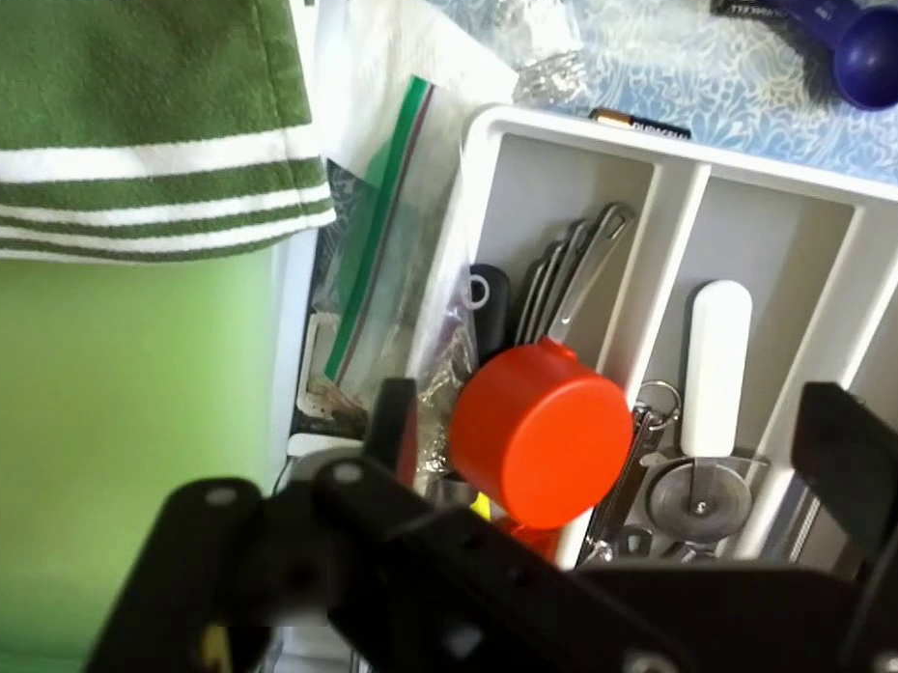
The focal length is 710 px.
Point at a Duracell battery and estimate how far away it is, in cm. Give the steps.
Position in the image: (607, 116)
Edge pixels: (590, 112), (691, 137)
Size in the image = √((691 - 590)² + (137 - 112)²) = 104 px
True size ≈ 5.2 cm
Distance from the camera = focal length · true size / size in the image = 710 · 5.2 / 104 = 35.5 cm
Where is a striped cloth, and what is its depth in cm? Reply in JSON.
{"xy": [80, 128], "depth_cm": 26.6}
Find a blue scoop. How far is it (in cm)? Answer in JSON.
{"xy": [874, 39], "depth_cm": 32.9}
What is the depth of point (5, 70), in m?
0.260
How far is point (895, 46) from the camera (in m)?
0.330
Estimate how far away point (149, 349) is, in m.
0.363
